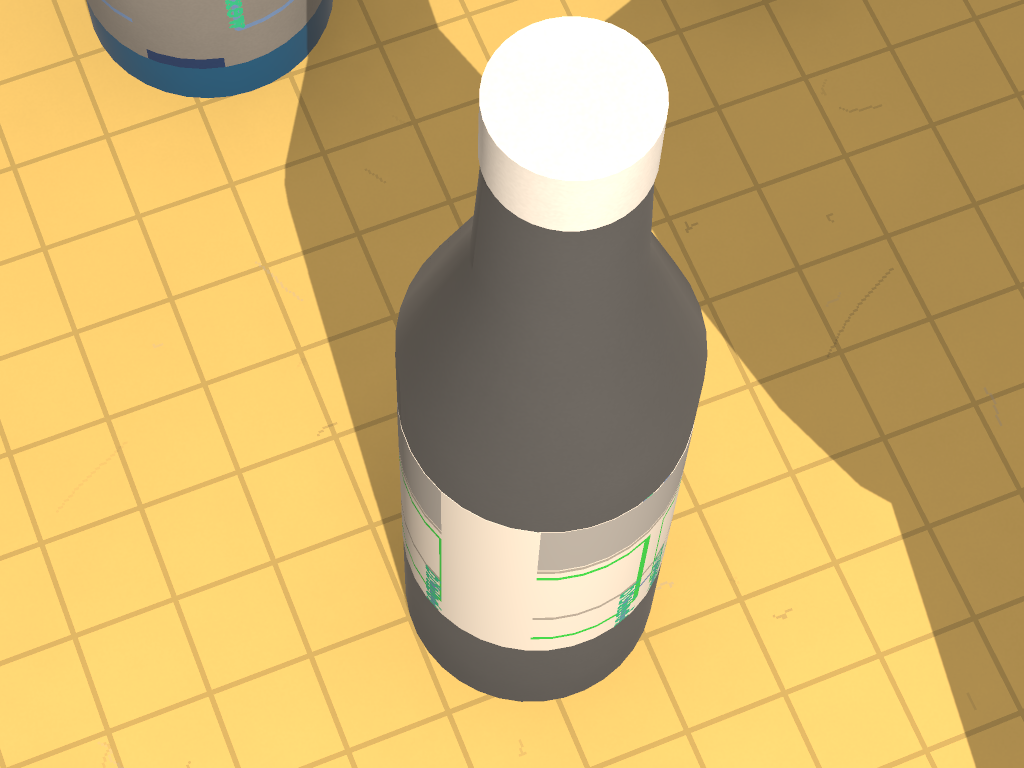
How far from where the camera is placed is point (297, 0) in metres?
0.64

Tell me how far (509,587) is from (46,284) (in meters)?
0.18

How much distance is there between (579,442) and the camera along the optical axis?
1.514ft

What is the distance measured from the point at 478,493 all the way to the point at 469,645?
0.10m

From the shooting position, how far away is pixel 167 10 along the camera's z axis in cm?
62.2

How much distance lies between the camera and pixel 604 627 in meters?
0.56

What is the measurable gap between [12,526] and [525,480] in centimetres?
18.9

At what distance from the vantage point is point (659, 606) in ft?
1.99

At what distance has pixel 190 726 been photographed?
0.59 metres

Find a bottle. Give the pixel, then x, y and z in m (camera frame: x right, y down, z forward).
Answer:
[548,376], at (0.006, -0.001, 0.448)

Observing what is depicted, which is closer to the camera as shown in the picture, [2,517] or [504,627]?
[504,627]

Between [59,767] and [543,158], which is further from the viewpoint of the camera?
[59,767]

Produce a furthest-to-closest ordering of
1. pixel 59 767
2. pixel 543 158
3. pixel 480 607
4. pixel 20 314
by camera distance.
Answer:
pixel 20 314 > pixel 59 767 > pixel 480 607 > pixel 543 158

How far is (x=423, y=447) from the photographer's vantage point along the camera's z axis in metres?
0.48

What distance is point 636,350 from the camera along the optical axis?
45.1cm

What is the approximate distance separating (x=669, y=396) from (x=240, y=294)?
0.20 metres

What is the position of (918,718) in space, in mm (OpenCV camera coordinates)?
(96, 79, 597)

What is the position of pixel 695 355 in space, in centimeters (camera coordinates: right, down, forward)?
(3.5, -0.5, 47.4)
